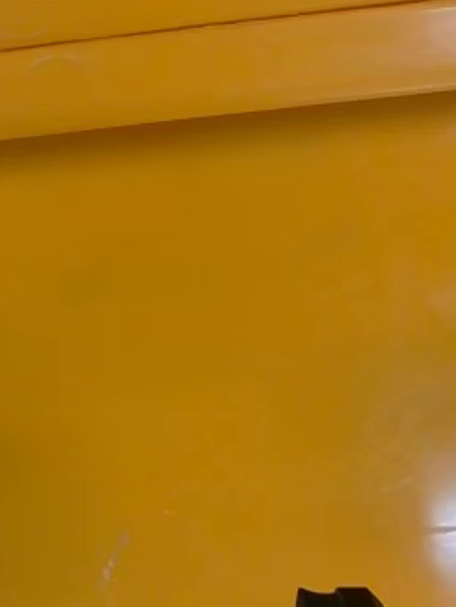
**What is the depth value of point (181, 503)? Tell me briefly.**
About 22.8 cm.

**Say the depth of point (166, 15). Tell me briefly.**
Looks like 12.3 cm.

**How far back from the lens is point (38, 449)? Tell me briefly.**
The depth is 21.7 cm.

